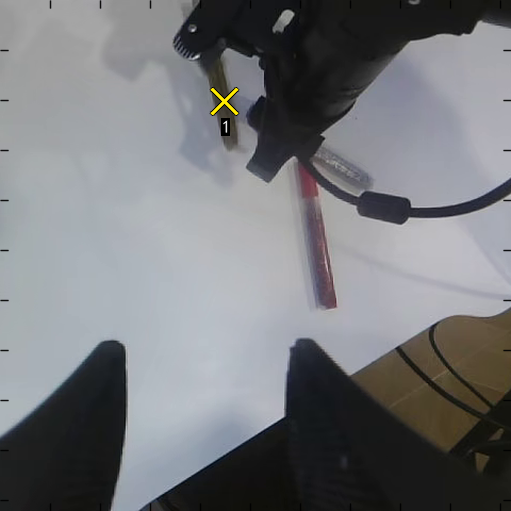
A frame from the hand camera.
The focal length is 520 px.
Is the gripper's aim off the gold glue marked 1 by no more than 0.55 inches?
No
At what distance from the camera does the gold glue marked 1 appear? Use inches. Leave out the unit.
17.4
